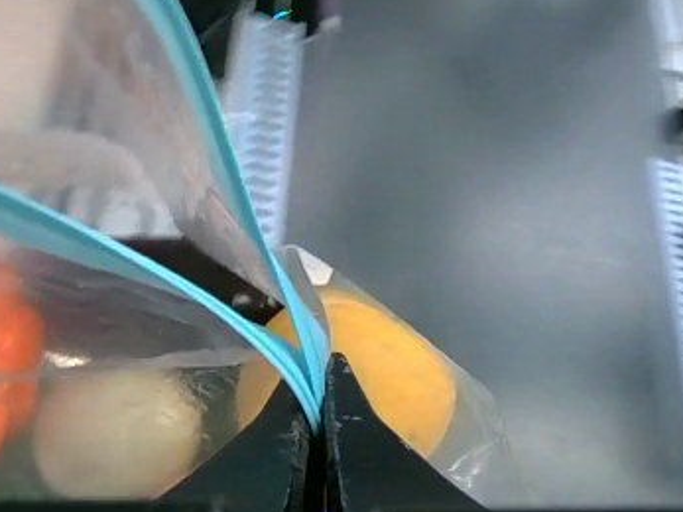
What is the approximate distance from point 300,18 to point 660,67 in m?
0.377

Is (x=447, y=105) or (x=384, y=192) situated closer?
(x=384, y=192)

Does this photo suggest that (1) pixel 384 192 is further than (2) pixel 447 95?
No

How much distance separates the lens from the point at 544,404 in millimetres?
513

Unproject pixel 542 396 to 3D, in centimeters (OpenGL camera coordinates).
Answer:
(13.4, -9.5, -51.6)

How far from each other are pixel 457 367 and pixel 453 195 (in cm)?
13.0

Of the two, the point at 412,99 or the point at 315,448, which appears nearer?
the point at 315,448

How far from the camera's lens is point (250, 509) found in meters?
0.078

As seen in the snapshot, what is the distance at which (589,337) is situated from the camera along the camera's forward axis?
556mm

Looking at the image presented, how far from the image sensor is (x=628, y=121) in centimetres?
68.3

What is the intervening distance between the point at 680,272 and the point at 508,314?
0.617ft

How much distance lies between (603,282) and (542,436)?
14.5cm

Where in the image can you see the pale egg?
(113, 430)

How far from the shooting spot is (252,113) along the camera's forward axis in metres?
0.511

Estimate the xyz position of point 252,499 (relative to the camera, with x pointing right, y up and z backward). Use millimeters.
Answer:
(-9, -26, -81)

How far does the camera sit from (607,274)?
590 mm

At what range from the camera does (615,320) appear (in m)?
0.574

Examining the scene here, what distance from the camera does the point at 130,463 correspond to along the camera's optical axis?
9.14 inches
